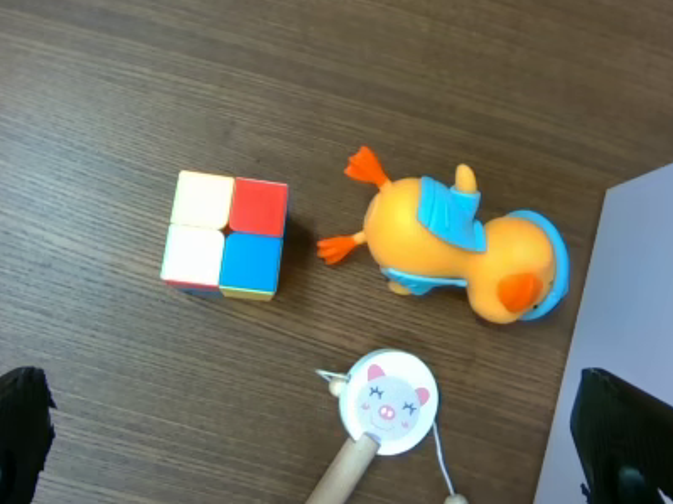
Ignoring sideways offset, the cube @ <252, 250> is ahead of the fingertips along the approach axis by 0.13 m.
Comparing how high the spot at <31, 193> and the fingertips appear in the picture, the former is higher.
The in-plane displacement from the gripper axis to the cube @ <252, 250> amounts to 0.03 m left and 0.05 m down.
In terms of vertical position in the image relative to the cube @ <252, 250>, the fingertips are further down.
